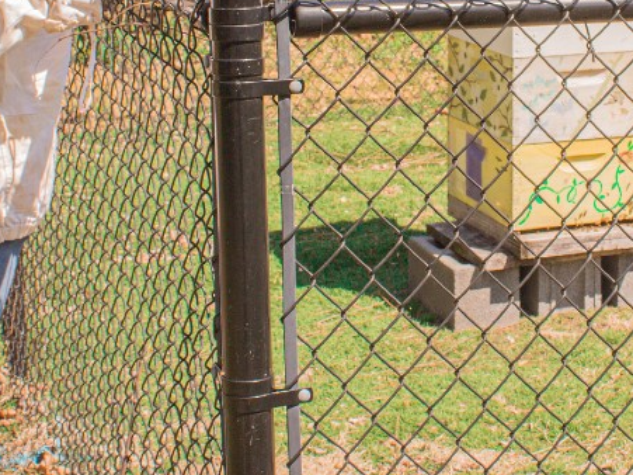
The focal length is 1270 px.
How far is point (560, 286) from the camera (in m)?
4.391
